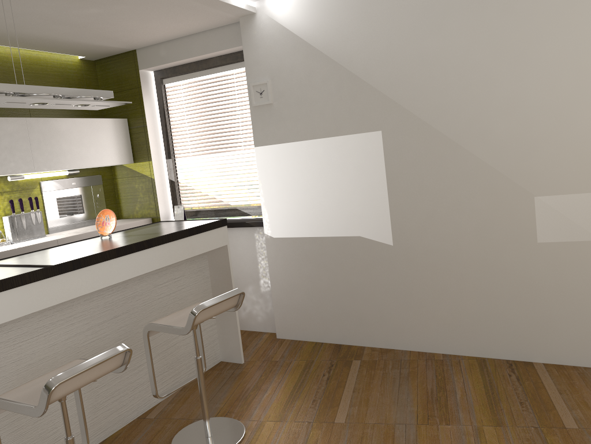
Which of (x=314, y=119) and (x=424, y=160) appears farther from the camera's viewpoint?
(x=314, y=119)

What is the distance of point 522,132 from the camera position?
3.25 metres

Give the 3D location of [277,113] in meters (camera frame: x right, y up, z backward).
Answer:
(-0.14, 0.86, -4.06)

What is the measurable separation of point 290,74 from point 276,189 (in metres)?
0.91

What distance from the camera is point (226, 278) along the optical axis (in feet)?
12.8

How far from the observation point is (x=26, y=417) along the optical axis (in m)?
2.63

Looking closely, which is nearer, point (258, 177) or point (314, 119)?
point (314, 119)

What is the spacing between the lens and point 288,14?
3.87m

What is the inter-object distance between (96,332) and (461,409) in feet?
7.15

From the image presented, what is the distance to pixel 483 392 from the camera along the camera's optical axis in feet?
10.2

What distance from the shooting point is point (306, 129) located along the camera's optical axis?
3.96m

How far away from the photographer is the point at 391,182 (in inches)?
146

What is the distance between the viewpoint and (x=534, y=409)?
2.87 metres

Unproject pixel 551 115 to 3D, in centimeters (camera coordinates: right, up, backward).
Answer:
(158, 65, -315)

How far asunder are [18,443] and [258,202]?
8.70 ft

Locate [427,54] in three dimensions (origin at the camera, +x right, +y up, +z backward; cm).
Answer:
(89, 113, -344)

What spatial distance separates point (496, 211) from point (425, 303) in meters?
0.84

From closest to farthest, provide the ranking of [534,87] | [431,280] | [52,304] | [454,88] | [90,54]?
1. [52,304]
2. [534,87]
3. [454,88]
4. [431,280]
5. [90,54]

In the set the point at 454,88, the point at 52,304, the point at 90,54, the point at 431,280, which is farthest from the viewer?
the point at 90,54

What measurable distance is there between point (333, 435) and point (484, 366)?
1252 mm

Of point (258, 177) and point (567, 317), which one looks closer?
point (567, 317)

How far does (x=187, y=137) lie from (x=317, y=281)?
193 centimetres

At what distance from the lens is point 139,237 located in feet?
10.8
